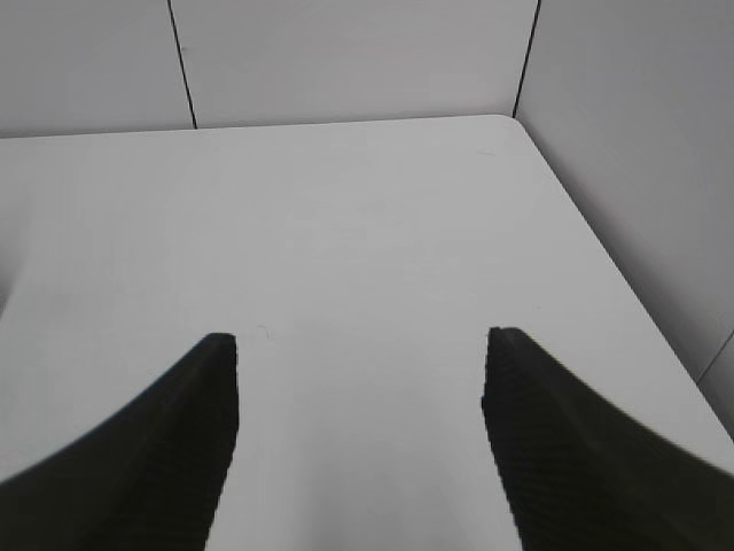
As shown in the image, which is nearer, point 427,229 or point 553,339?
point 553,339

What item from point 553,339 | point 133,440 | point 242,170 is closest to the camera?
point 133,440

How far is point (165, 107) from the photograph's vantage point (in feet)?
2.060

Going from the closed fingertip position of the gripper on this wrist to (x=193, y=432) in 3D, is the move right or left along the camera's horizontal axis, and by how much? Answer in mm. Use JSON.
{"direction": "left", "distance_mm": 28}

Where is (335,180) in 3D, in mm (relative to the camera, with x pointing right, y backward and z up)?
(-36, -584, 77)

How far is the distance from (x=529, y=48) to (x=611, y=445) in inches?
25.63

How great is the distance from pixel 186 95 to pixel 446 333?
1.304ft

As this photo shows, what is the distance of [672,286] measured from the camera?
18.05 inches

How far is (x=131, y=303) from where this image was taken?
0.452m

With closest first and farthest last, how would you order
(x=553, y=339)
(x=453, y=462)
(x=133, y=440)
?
(x=133, y=440) < (x=453, y=462) < (x=553, y=339)

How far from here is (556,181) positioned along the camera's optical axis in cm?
59.4

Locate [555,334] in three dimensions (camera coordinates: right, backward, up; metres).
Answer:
(0.145, -0.440, -0.062)

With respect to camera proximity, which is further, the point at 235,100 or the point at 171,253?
the point at 235,100

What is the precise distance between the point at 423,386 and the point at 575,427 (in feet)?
1.081

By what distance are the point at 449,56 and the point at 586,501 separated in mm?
626

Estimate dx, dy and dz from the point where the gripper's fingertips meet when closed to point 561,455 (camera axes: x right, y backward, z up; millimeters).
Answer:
(29, 38, -4)

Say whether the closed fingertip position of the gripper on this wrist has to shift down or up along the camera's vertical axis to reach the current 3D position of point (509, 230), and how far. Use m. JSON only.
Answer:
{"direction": "up", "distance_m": 0.048}

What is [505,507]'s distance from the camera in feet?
1.118

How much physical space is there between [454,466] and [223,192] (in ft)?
1.141

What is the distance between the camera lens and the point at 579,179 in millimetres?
580

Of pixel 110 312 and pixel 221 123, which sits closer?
pixel 110 312

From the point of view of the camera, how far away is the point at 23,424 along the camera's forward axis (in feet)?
1.222

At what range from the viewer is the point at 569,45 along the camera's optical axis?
0.575m

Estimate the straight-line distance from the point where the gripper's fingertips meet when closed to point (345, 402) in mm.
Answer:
282

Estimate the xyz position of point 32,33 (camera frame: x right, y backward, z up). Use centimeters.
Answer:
(-32.9, -55.3, 21.5)

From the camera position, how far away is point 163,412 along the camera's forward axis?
86mm

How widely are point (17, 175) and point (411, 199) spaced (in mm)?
398
